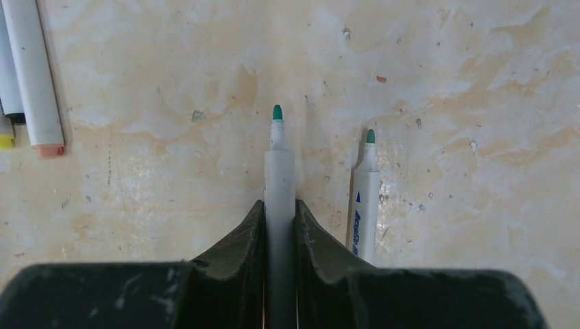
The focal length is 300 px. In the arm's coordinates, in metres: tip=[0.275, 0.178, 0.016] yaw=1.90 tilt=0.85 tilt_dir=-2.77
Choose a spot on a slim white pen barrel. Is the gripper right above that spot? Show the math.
Slim white pen barrel: at (278, 159)
Going straight down, the gripper lands at: (282, 207)
Error right in the picture ~ 0.000 m
Error up in the picture ~ 0.024 m
Picture right, in the arm's axes = (cos(yaw), sin(yaw)) = (cos(1.90), sin(1.90)) = (-0.323, 0.946)
Picture up, in the arm's axes = (-sin(yaw), cos(yaw)) = (-0.946, -0.323)
Move = error right * picture right + error up * picture up = 0.000 * (-0.323, 0.946) + 0.024 * (-0.946, -0.323) = (-0.023, -0.008) m
Goal = tip + move = (0.275, 0.178) + (-0.023, -0.008) = (0.252, 0.170) m
Length of the move = sqrt((-0.023)**2 + (-0.008)**2) = 0.024 m
Lined up (within 0.02 m)? 0.024 >= 0.02, so no
